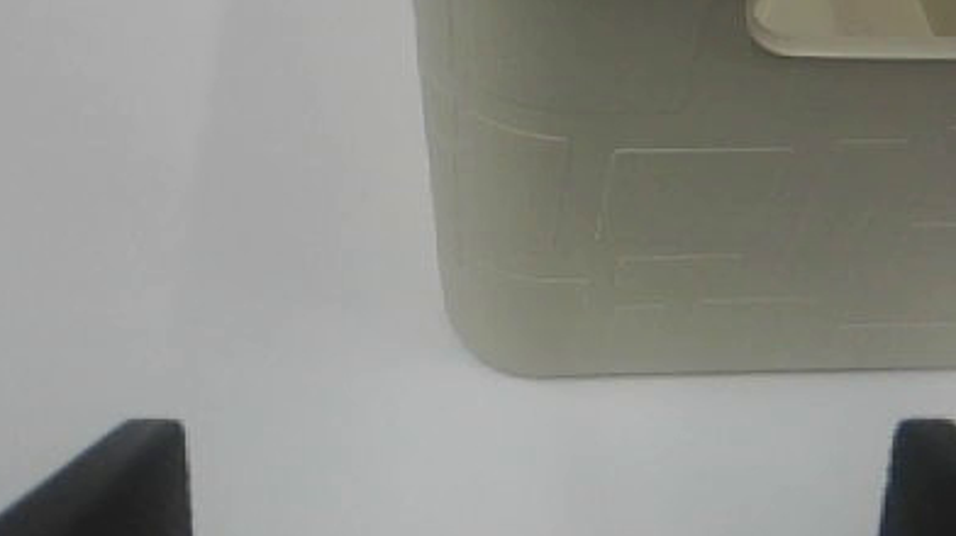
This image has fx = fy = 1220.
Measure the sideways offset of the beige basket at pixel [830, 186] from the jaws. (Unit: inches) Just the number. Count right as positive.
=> 3.1
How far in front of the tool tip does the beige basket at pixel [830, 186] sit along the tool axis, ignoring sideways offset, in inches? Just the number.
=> 7.3
